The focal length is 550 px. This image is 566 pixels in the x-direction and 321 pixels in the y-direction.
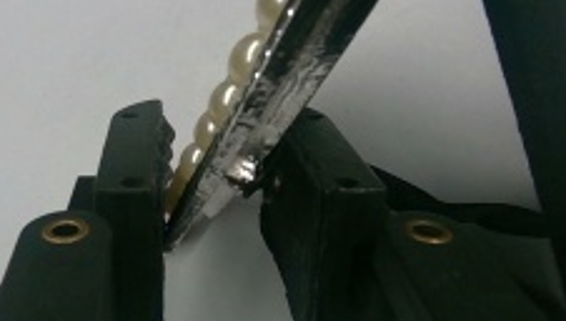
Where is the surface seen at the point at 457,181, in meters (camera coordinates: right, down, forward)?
(0.052, 0.007, 0.179)

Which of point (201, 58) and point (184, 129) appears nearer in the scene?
point (184, 129)

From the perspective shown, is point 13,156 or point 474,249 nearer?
point 474,249

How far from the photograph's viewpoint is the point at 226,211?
172 mm

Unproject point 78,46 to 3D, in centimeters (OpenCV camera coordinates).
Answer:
(-8.6, -4.8, 21.9)

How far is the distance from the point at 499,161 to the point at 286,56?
0.127 metres

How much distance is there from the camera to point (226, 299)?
0.155 metres

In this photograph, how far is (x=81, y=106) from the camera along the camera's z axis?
0.656ft

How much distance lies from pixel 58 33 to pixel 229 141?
171 mm

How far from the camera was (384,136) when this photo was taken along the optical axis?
0.190m

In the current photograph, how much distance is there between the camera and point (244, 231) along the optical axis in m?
0.168

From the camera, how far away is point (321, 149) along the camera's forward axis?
0.097 metres

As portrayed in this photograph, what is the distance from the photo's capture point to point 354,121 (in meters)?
0.194

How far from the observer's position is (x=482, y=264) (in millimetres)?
76

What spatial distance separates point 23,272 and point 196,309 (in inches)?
3.74

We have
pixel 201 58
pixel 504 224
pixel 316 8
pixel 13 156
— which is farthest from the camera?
pixel 201 58

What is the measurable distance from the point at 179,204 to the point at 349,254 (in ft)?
0.113

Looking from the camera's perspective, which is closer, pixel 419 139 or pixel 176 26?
pixel 419 139

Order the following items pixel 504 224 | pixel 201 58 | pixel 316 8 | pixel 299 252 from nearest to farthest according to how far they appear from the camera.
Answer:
1. pixel 316 8
2. pixel 299 252
3. pixel 504 224
4. pixel 201 58

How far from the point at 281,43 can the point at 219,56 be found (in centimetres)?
14.4

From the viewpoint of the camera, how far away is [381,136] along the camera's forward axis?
0.190 metres

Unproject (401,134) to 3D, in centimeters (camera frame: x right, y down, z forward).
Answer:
(3.8, -0.9, 19.0)
